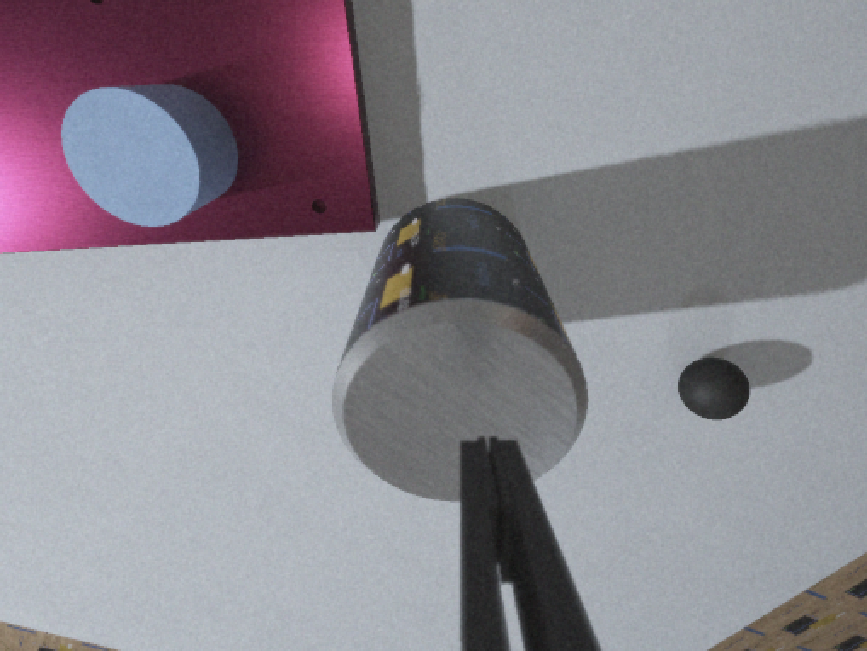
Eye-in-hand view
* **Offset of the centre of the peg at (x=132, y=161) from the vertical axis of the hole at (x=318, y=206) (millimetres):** 58
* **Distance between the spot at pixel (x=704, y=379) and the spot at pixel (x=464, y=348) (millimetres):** 169
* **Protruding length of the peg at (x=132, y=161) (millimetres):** 34
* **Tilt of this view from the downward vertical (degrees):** 30
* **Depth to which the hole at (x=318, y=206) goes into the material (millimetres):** 7
